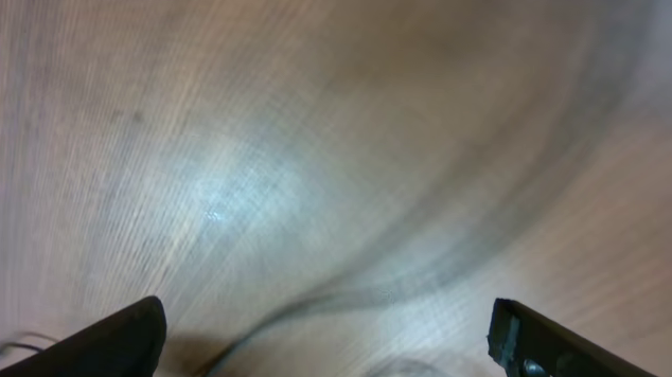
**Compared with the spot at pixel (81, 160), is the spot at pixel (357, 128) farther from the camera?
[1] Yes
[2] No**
[2]

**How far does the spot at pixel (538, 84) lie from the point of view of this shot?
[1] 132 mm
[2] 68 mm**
[1]

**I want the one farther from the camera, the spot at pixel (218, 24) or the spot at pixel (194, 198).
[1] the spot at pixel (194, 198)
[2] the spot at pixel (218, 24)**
[1]

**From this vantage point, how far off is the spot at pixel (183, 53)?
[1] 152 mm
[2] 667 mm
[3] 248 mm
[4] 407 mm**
[1]

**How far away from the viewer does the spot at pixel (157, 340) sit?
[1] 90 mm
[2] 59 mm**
[1]

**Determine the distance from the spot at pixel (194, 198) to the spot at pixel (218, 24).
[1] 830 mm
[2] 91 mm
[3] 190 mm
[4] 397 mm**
[2]

